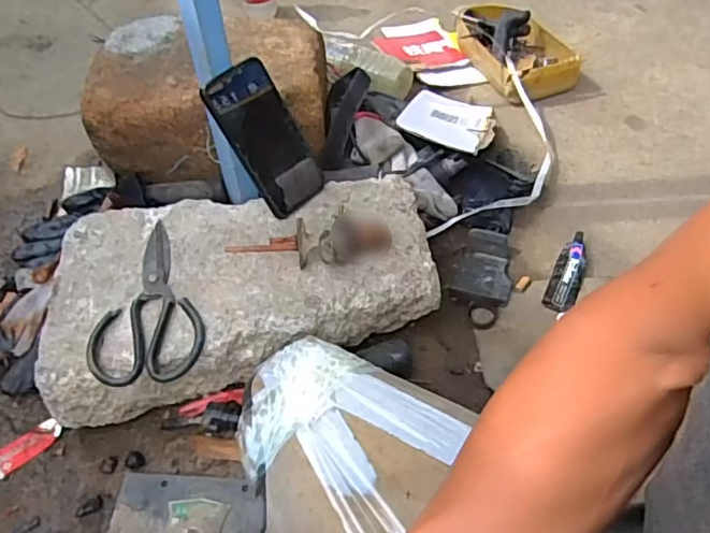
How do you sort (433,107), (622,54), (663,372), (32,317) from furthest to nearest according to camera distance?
(622,54) > (433,107) > (32,317) > (663,372)

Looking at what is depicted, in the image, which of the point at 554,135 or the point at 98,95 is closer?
the point at 98,95

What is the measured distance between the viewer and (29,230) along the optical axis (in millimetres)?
865

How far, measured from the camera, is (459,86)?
1.084 metres

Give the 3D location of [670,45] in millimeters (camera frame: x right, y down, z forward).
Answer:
(614, -429, 1140)

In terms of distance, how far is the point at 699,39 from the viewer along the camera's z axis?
1145 mm

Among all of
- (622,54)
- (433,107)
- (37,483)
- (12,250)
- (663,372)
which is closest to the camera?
(663,372)

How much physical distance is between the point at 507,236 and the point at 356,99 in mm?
300

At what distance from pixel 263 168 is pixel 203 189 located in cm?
18.8

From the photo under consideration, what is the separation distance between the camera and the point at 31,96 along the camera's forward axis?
3.507ft

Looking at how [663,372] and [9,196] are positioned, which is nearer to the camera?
[663,372]

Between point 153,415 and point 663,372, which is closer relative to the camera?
point 663,372

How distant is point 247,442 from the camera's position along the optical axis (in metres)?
0.563

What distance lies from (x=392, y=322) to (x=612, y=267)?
311mm

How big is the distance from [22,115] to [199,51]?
0.540 metres

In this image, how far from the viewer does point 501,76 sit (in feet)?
3.394

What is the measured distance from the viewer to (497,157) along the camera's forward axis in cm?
95.0

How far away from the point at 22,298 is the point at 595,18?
1158mm

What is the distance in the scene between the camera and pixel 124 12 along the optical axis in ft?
4.207

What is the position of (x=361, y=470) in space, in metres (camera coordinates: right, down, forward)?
(0.006, 0.164, 0.490)

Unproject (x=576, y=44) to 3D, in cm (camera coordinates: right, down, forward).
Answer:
(43.7, -43.8, 116.9)

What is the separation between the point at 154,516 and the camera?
1.989 feet

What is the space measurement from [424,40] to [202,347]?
0.821 meters
